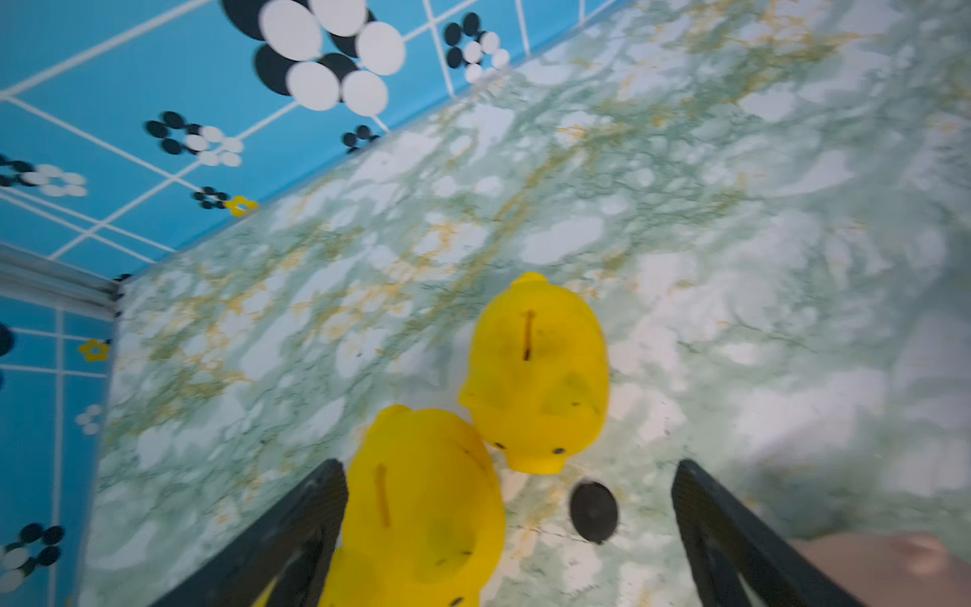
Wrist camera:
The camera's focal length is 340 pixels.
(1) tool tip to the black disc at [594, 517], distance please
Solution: 19.6cm
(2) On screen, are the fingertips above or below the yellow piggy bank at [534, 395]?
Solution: below
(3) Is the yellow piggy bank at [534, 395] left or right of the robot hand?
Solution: right
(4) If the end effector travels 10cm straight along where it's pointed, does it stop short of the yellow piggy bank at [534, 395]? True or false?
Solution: false
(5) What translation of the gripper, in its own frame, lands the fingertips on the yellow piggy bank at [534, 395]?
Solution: right: 1.9cm, down: 4.9cm, forward: 8.3cm
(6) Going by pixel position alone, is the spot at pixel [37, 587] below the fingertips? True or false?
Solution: true
